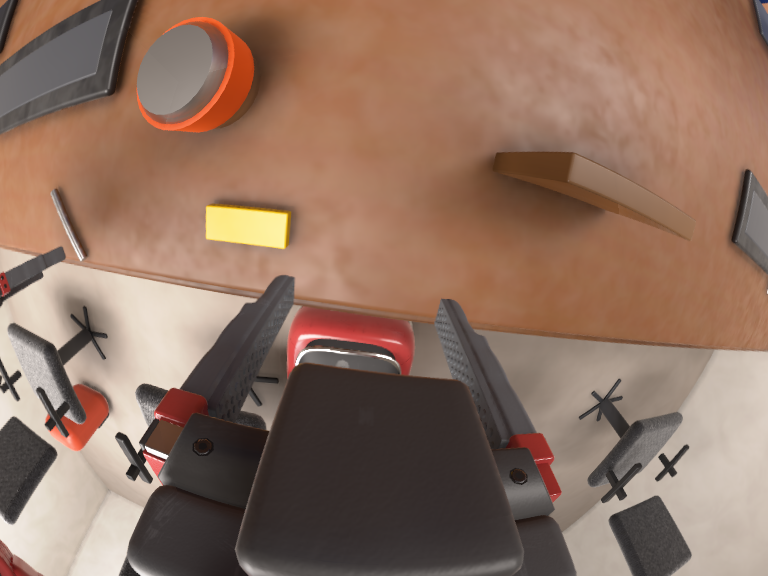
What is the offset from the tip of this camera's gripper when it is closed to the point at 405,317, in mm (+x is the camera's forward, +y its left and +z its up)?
(180, -34, -27)

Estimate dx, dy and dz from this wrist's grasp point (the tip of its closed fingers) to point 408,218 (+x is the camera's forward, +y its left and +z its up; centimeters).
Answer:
(12.0, -3.3, 7.4)

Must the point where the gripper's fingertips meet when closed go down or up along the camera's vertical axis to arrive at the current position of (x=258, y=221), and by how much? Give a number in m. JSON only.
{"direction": "up", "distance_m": 0.071}

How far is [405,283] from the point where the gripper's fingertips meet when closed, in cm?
15.0

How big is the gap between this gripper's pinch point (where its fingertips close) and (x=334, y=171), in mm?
157

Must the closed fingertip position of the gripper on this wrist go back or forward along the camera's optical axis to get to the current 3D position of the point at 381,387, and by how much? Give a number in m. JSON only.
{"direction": "back", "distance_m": 0.122}

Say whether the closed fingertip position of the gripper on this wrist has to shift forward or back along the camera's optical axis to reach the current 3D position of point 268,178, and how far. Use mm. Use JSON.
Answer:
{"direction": "forward", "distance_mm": 99}

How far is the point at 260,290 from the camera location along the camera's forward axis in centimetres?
31.4

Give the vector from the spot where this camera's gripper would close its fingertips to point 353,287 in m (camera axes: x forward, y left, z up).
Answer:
(0.147, 0.022, 0.008)

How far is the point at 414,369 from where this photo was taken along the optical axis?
4.275 ft

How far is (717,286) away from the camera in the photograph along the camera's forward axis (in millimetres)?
334

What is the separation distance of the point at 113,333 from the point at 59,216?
1464 millimetres

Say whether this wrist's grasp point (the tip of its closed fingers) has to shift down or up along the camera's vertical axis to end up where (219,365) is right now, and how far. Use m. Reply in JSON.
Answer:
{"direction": "down", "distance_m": 0.017}

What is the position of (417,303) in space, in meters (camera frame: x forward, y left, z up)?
(0.324, -0.036, -0.017)

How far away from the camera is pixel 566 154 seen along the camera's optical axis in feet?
0.494

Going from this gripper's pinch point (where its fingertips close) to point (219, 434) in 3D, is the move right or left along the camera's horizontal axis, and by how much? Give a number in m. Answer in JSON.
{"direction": "left", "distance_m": 0.025}

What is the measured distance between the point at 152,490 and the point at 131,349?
208.3cm

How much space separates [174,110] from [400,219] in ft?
0.732

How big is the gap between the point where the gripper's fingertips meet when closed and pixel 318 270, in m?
0.152

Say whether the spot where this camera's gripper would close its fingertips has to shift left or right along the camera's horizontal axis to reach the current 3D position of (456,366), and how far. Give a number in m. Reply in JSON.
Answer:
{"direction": "right", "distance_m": 0.041}
